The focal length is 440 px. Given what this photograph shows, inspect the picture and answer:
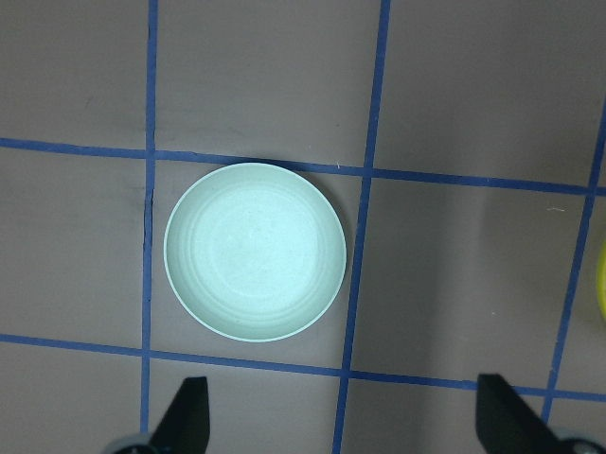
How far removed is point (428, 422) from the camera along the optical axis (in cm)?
53.1

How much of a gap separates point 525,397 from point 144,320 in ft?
1.521

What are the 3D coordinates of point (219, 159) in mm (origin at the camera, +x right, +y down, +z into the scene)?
(-98, -75, 488)

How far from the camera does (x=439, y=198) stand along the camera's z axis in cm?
48.4

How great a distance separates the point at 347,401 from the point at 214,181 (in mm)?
306

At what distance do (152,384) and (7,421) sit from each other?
0.205 metres

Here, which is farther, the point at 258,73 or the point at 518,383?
the point at 518,383

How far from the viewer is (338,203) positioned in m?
0.490

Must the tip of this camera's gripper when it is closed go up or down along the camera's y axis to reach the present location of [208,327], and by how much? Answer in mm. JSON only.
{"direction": "down", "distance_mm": 56}

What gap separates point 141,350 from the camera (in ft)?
1.747

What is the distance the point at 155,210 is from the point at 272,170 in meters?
0.146

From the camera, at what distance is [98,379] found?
1.778 feet

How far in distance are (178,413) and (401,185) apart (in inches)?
15.75

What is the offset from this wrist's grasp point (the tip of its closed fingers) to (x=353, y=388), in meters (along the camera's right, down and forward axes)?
(0.044, 0.137, 0.367)

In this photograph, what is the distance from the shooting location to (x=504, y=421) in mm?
127

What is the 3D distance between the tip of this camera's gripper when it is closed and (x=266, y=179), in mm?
343

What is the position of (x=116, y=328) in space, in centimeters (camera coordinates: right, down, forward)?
(-23.0, 12.4, 52.9)

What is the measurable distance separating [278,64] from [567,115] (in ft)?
1.022

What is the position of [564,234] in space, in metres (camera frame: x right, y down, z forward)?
(0.285, 0.009, 0.484)

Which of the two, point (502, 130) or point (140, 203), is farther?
point (140, 203)

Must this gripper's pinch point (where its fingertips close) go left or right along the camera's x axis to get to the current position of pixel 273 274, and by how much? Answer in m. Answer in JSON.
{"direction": "left", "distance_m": 0.051}

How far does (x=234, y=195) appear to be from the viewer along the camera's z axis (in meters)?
0.490

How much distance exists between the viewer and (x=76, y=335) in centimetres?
53.3

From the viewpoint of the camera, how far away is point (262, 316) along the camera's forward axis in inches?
20.08

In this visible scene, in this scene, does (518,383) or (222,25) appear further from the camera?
(518,383)
